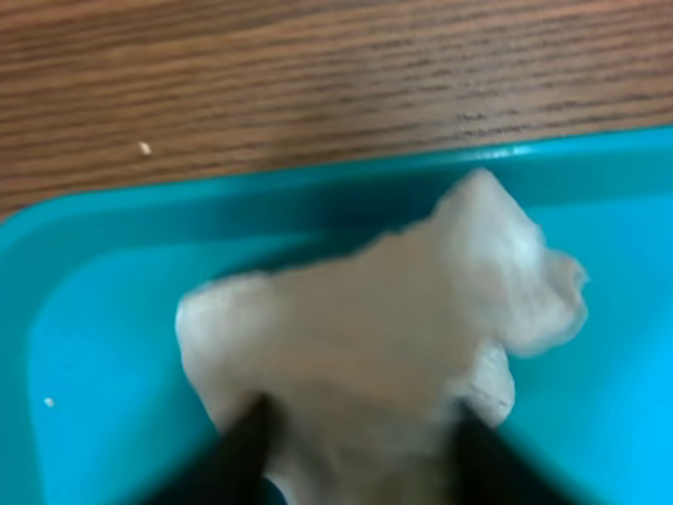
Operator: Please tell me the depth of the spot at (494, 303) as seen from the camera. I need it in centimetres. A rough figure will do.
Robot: The depth is 9 centimetres.
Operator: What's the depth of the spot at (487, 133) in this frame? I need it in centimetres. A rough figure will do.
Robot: It's about 11 centimetres away.
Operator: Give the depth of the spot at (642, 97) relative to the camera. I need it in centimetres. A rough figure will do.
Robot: Its depth is about 11 centimetres.
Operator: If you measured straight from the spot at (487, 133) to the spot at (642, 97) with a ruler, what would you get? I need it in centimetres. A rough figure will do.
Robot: Roughly 4 centimetres.
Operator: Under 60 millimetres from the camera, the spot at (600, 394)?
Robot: No.
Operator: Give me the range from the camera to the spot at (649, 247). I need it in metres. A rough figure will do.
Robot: Depth: 0.11 metres.
